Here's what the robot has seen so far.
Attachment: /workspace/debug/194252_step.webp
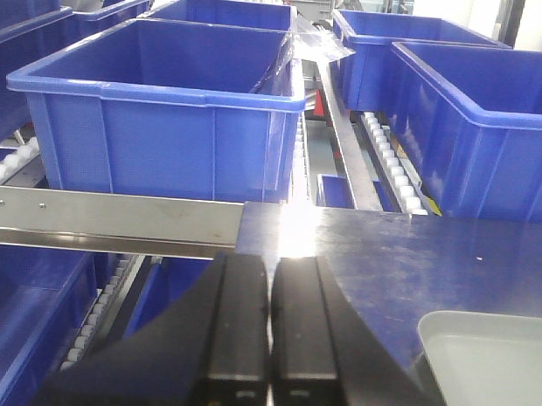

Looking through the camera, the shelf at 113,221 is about sixty-two centimetres away.
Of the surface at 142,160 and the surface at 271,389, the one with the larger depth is the surface at 142,160.
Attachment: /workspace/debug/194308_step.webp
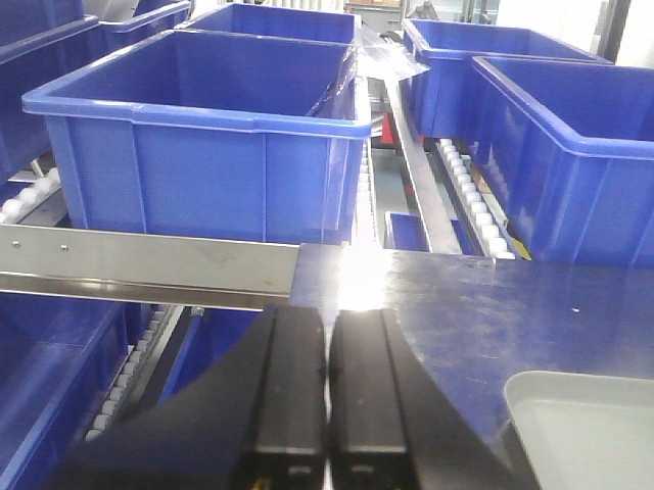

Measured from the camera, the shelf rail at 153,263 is sixty centimetres away.
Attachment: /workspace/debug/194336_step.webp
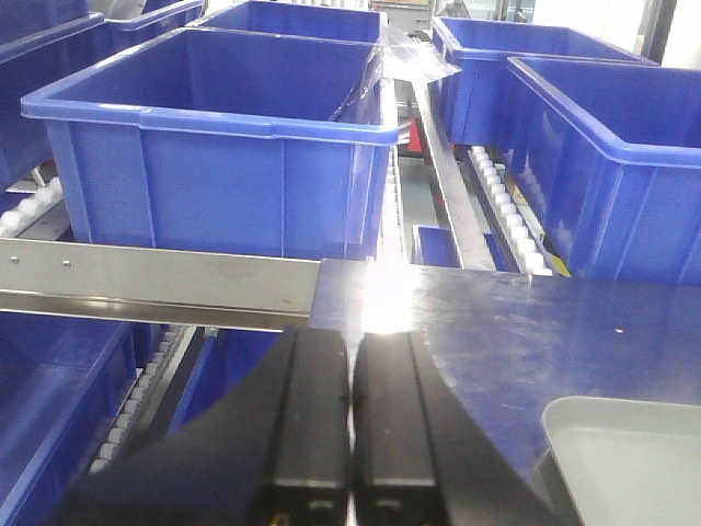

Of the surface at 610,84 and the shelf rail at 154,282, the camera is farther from the surface at 610,84.
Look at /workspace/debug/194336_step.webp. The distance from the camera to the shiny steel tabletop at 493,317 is forty-eight centimetres.
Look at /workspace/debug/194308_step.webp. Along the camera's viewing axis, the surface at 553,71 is eighty-four centimetres out.
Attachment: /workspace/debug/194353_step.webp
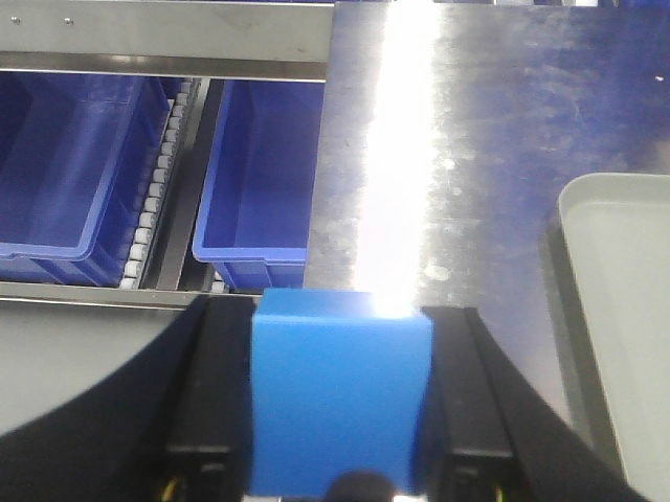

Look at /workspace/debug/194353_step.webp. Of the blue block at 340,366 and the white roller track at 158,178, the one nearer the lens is the blue block.
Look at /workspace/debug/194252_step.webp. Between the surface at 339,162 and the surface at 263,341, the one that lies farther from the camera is the surface at 339,162.
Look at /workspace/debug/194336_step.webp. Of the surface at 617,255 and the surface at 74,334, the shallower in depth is the surface at 617,255.
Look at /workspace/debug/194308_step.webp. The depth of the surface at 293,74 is ninety-eight centimetres.
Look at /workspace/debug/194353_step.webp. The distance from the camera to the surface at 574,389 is twenty-five centimetres.
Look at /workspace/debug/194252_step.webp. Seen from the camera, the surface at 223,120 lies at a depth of fifty-two centimetres.
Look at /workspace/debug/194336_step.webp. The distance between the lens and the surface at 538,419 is thirty-six centimetres.
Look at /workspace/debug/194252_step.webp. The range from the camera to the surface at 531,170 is fifty-five centimetres.
